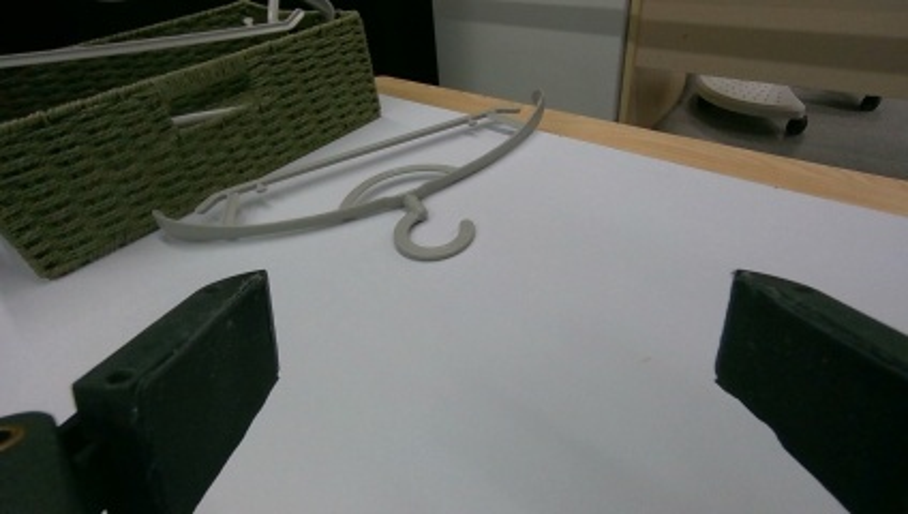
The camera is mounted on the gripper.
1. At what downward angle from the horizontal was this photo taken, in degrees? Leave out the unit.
39
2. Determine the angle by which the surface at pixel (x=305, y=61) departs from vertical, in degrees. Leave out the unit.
4
